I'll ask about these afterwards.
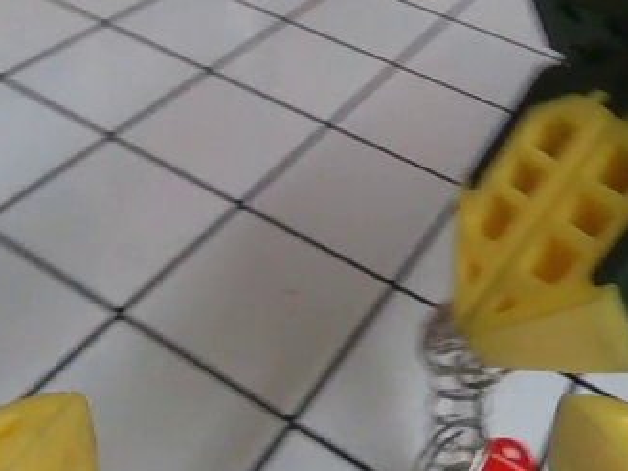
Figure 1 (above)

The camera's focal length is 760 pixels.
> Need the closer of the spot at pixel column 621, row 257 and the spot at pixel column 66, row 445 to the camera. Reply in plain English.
It's the spot at pixel column 66, row 445.
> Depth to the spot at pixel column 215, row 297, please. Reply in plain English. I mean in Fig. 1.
Roughly 0.386 m.
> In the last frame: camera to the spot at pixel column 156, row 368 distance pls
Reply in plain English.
Around 0.352 m.
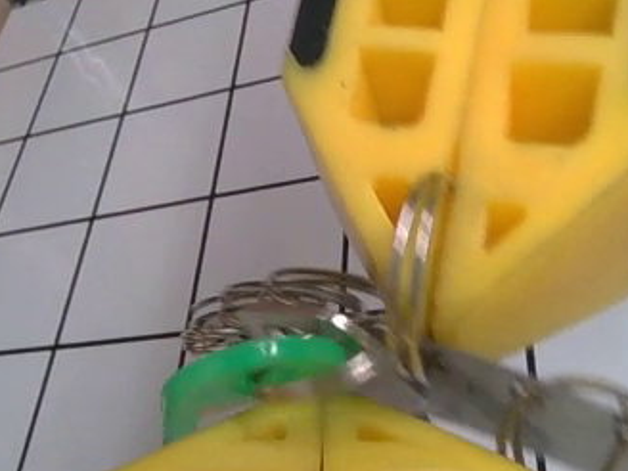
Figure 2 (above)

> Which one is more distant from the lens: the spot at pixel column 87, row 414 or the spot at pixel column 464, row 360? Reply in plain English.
The spot at pixel column 87, row 414 is the farther one.
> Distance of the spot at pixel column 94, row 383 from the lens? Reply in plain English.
0.472 m, roughly.
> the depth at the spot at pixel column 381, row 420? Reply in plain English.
The camera is 0.085 m from the spot at pixel column 381, row 420.
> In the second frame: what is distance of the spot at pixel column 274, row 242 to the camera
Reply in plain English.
About 0.475 m.
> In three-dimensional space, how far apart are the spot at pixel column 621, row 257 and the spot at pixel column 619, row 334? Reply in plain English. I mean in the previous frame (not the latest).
It's about 0.019 m.
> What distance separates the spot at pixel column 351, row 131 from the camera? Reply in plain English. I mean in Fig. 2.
The spot at pixel column 351, row 131 sits about 0.094 m away.
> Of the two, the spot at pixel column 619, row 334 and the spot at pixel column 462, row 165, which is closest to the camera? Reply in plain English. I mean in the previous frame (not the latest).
That's the spot at pixel column 619, row 334.
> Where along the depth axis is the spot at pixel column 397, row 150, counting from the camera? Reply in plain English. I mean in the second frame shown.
It's roughly 0.091 m from the lens.
